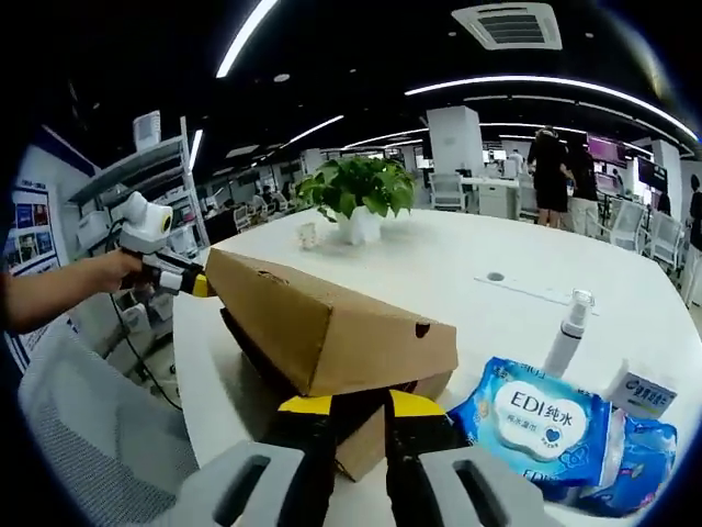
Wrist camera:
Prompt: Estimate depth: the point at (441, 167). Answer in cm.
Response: around 484.2 cm

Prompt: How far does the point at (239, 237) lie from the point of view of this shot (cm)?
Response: around 135.0 cm

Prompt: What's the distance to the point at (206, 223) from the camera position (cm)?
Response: around 217.2 cm

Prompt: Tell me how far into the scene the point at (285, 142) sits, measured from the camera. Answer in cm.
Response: around 518.5 cm

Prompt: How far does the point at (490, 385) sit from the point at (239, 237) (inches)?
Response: around 60.4 in

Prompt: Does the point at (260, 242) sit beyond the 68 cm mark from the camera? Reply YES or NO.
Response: YES

